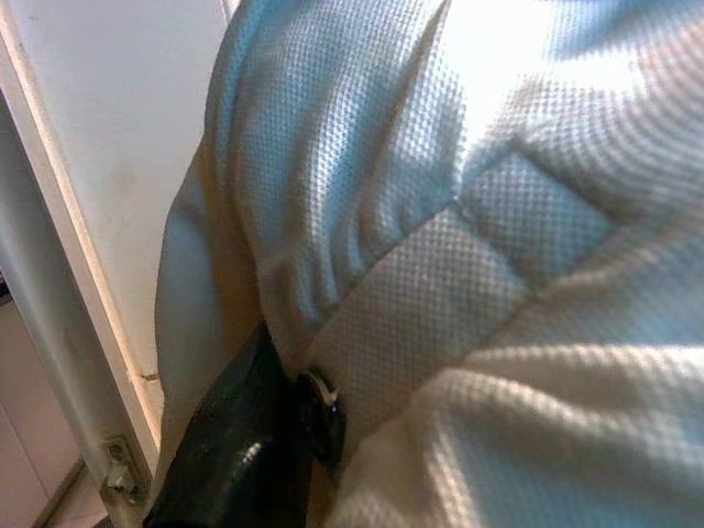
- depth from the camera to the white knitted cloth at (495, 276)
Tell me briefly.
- I'd estimate 2.3 inches.
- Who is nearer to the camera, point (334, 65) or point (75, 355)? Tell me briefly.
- The nearer one is point (334, 65).
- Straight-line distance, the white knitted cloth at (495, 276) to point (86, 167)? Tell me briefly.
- My estimate is 11.4 inches.
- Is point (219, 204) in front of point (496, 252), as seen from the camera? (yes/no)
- No
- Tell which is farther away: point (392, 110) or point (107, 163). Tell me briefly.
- Point (107, 163) is the more distant one.
